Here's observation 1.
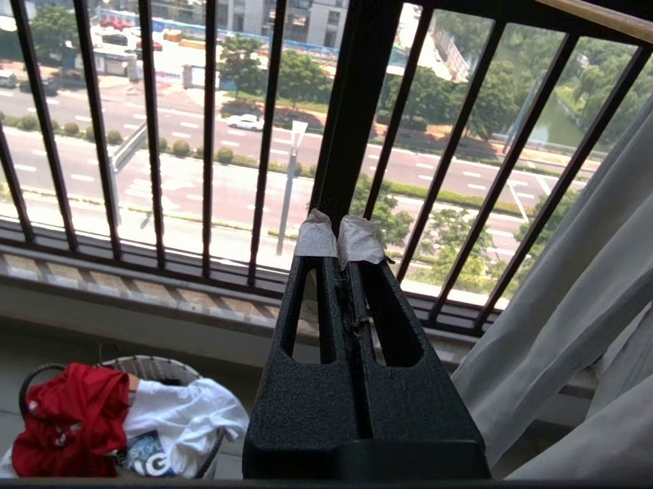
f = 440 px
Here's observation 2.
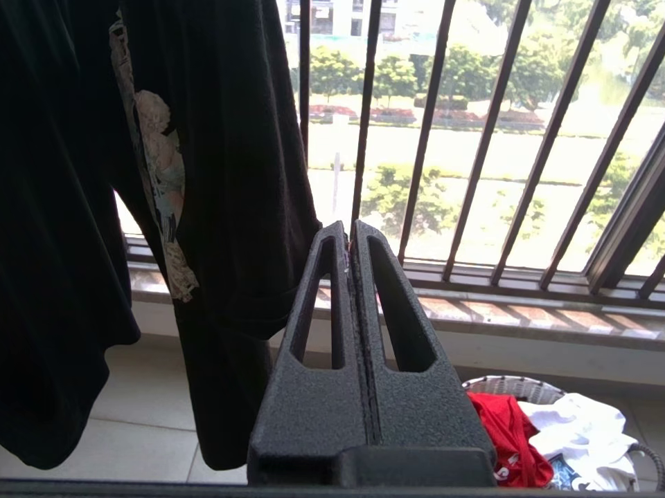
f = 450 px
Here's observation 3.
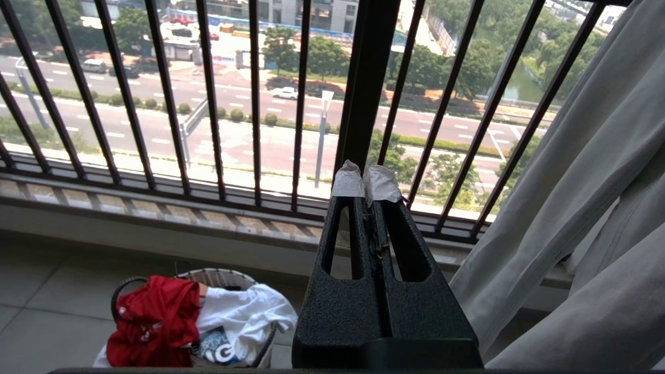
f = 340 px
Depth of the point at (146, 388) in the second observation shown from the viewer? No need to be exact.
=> 124 cm
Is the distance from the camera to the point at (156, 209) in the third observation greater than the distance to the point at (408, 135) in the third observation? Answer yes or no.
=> yes
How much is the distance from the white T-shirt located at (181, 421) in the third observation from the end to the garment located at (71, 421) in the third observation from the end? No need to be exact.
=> 20 cm
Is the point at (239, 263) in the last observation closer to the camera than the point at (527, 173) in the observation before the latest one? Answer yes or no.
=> no
